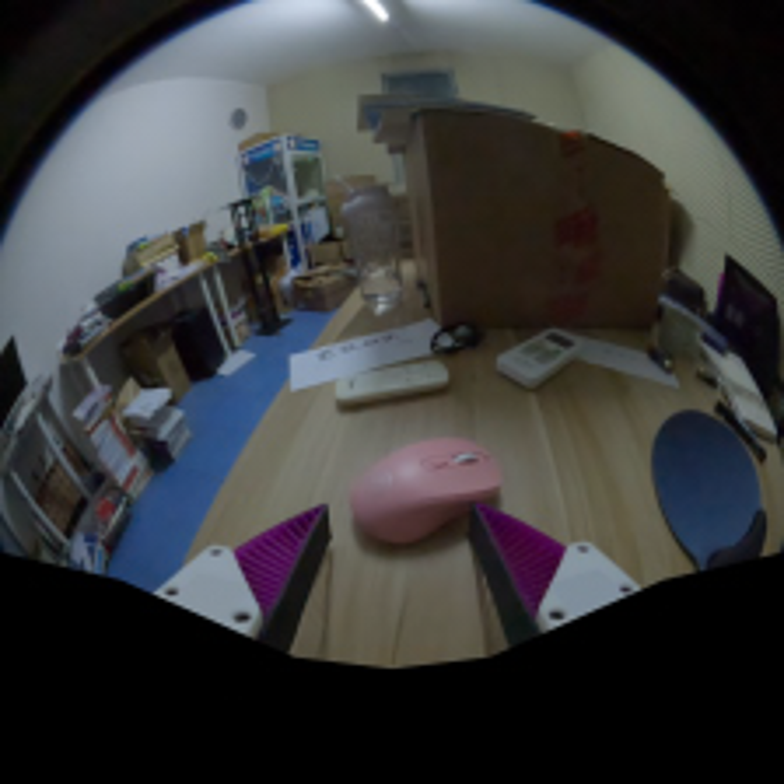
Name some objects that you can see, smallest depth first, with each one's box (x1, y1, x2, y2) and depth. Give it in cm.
1. pink computer mouse: [350, 438, 500, 542]; 18.4 cm
2. cardboard box: [406, 108, 668, 329]; 32.0 cm
3. white remote control: [336, 360, 448, 406]; 32.3 cm
4. white remote control: [497, 329, 581, 388]; 32.3 cm
5. white paper sheet: [574, 336, 679, 388]; 35.1 cm
6. white paper sheet: [290, 318, 441, 392]; 39.4 cm
7. clear plastic bottle: [343, 186, 402, 315]; 41.0 cm
8. white paper sheet: [122, 388, 172, 420]; 114.2 cm
9. cardboard box: [122, 329, 189, 402]; 145.4 cm
10. cardboard box: [133, 231, 178, 266]; 152.3 cm
11. cardboard box: [175, 220, 206, 266]; 169.6 cm
12. cardboard box: [290, 266, 357, 312]; 237.2 cm
13. cardboard box: [308, 242, 343, 266]; 267.3 cm

